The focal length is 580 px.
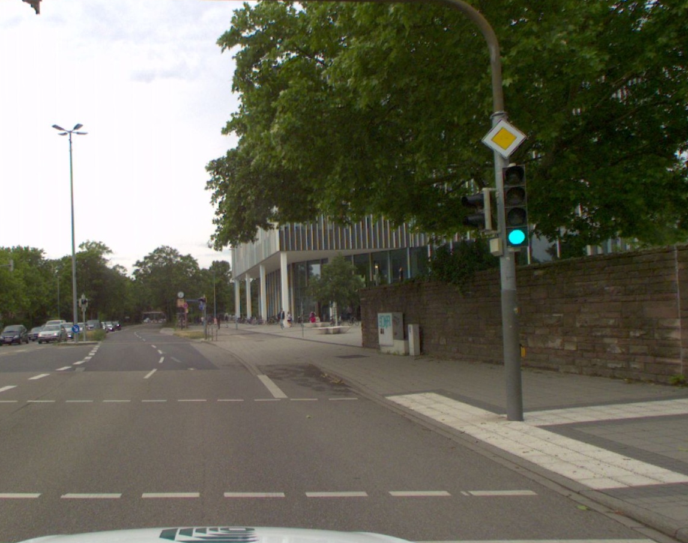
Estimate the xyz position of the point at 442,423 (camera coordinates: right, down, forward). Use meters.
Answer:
(1.25, 2.08, 8.49)

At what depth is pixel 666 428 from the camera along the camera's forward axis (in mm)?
7787

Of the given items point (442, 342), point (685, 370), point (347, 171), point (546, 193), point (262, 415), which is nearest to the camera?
point (262, 415)

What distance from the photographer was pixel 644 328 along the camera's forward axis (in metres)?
11.6

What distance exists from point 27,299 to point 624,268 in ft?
223

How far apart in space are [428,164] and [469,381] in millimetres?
4334

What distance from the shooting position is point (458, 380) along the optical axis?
12.9 m

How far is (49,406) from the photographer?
9118 mm

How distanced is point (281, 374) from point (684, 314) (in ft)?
28.1

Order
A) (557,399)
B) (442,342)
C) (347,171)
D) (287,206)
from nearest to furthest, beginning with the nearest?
(557,399) < (347,171) < (442,342) < (287,206)

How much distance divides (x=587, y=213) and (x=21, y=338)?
39893 mm

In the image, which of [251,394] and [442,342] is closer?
[251,394]

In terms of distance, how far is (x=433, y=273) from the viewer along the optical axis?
57.7 ft

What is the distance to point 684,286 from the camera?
35.8 ft

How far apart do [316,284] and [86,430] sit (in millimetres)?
40245

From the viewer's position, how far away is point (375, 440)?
287 inches

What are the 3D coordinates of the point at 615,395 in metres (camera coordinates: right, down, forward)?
(3.96, 1.91, 10.17)

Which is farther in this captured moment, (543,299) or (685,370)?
(543,299)

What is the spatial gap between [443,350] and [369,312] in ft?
17.9

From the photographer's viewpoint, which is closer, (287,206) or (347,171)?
(347,171)

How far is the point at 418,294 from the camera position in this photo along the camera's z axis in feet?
63.2

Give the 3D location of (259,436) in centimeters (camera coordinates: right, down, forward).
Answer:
(-110, 206, 723)

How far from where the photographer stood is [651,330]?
11496 mm
